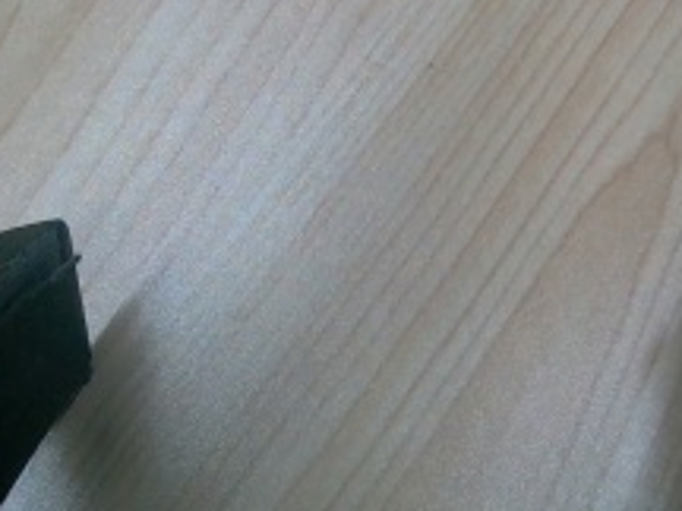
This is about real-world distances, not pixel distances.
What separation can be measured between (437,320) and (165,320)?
0.040m

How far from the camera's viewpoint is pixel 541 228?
10.4 cm

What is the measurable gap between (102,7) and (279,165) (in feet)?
0.155

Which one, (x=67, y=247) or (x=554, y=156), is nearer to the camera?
(x=67, y=247)

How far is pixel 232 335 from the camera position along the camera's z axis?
0.099 meters

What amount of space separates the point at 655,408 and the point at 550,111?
5.0cm

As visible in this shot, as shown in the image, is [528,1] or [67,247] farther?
[528,1]

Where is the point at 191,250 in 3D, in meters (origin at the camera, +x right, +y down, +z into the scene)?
(-0.023, -0.001, 0.104)

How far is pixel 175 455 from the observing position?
0.095 m

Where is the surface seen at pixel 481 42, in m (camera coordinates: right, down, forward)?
(0.025, -0.037, 0.118)

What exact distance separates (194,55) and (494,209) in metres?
0.058

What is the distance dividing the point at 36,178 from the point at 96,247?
0.017m

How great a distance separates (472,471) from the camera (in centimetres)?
9.2

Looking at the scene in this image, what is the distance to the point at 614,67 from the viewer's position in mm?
115

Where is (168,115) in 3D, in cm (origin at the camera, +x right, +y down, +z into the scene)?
(-2.8, -2.3, 11.4)

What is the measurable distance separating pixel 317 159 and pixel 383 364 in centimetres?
3.5

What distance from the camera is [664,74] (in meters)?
0.115

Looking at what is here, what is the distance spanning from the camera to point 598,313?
0.324 ft

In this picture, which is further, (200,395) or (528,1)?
(528,1)

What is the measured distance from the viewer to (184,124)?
0.113m

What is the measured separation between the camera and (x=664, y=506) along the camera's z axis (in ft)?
0.295
